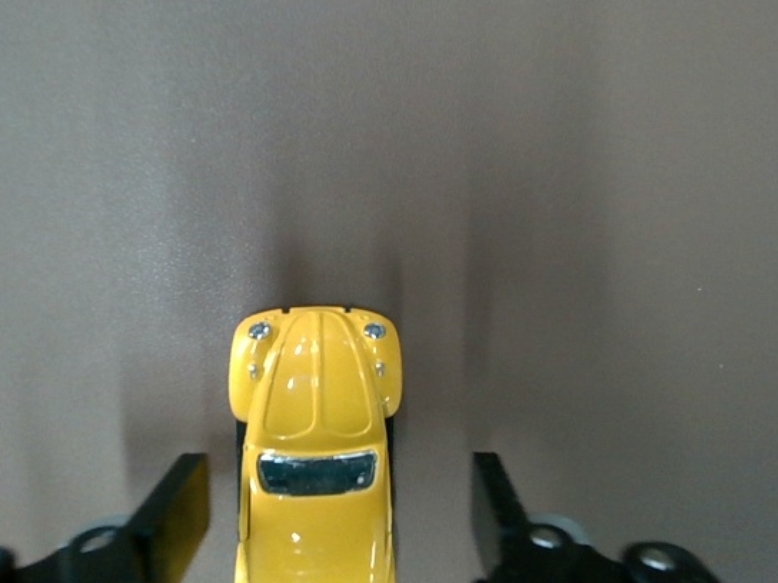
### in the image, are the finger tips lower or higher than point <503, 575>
Higher.

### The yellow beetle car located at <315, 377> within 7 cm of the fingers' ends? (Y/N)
Y.

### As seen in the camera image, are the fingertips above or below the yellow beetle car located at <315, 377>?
Below.

